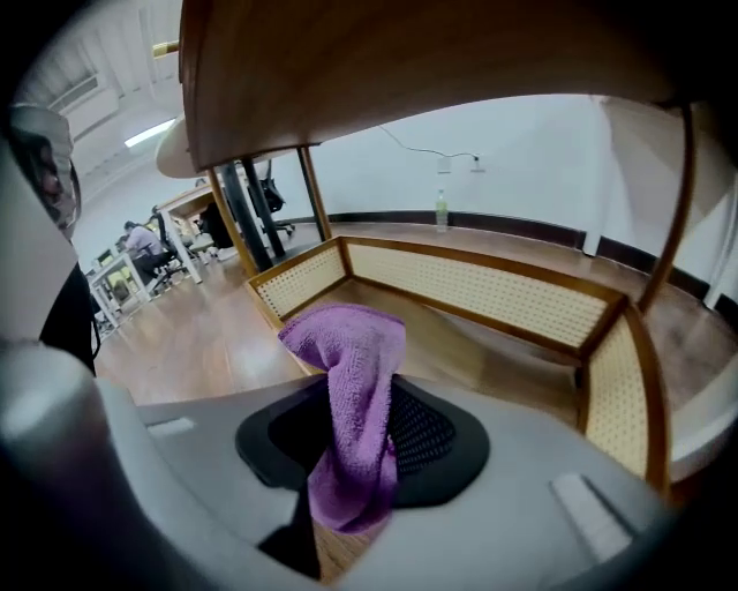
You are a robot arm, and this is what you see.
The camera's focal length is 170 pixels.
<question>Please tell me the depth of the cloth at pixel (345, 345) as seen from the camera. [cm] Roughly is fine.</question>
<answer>Looking through the camera, the cloth at pixel (345, 345) is about 10 centimeters away.</answer>
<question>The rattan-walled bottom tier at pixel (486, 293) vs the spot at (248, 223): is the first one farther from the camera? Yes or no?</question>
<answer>no</answer>
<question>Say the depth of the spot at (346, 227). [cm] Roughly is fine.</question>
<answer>The spot at (346, 227) has a depth from the camera of 145 centimeters.</answer>
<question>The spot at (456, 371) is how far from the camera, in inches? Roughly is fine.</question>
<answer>From the lens, the spot at (456, 371) is about 10 inches away.</answer>
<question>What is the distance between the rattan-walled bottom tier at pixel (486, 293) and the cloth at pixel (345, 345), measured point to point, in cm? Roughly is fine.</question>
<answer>The distance separating the rattan-walled bottom tier at pixel (486, 293) and the cloth at pixel (345, 345) is roughly 29 centimeters.</answer>
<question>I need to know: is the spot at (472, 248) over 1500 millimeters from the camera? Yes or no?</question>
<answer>no</answer>
